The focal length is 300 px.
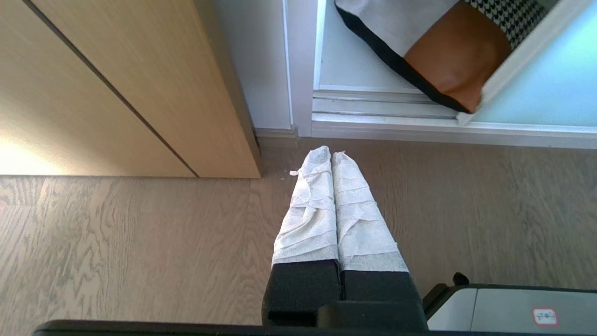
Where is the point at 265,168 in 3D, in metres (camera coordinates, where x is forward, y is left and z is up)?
(0.755, 0.086, 0.013)

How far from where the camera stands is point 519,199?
0.739m

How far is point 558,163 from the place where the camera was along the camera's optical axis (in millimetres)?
771

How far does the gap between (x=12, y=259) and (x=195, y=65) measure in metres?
0.703

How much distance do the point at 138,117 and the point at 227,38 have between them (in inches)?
7.21

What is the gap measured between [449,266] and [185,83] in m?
0.655

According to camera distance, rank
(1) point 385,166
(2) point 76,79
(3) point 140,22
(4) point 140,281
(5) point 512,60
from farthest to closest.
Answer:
(1) point 385,166, (4) point 140,281, (5) point 512,60, (2) point 76,79, (3) point 140,22

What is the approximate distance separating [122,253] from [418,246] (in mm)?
678

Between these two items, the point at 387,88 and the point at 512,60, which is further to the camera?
the point at 387,88

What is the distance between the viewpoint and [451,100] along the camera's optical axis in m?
0.672

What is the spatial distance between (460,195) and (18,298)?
103.6 cm

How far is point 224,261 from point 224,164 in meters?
0.219

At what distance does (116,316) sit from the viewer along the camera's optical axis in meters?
0.648

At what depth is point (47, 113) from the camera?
1.488ft

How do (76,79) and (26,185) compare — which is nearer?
(76,79)

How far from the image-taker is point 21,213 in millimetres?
707

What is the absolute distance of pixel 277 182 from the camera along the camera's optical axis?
74.5 centimetres

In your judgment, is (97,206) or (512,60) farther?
(97,206)

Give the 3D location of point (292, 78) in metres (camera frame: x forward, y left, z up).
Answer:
(0.560, 0.014, 0.175)

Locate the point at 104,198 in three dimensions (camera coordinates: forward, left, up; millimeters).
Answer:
(721, 470, -59)

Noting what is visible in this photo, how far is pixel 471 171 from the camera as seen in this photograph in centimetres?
76.3

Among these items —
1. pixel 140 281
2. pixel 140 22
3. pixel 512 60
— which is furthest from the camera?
pixel 140 281

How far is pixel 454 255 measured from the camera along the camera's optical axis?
2.267 ft
